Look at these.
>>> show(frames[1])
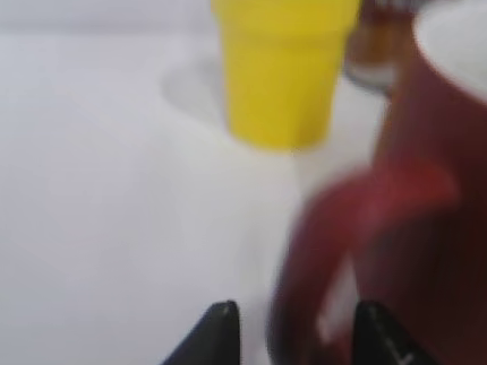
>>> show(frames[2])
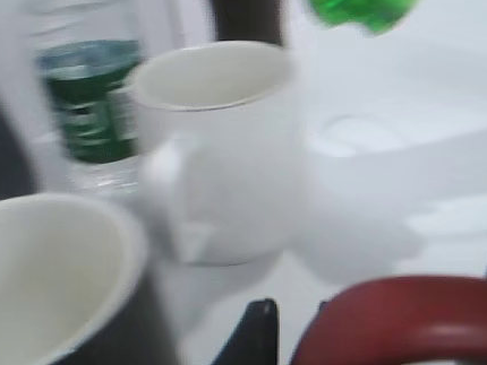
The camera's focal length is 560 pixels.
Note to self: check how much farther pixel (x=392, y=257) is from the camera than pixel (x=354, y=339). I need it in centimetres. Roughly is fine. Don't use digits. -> twenty centimetres
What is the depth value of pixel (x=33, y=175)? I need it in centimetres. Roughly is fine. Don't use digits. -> thirty-three centimetres
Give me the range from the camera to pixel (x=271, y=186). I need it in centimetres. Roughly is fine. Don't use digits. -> twenty-seven centimetres
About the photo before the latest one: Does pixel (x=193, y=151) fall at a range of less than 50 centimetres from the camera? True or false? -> true
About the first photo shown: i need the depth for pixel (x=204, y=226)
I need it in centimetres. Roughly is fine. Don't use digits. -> twenty centimetres
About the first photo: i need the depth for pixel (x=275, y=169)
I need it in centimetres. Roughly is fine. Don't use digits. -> twenty-three centimetres
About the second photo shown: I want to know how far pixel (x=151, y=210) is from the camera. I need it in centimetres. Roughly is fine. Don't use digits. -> twenty-three centimetres
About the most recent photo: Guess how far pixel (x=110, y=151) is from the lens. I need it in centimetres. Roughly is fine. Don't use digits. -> thirty-three centimetres
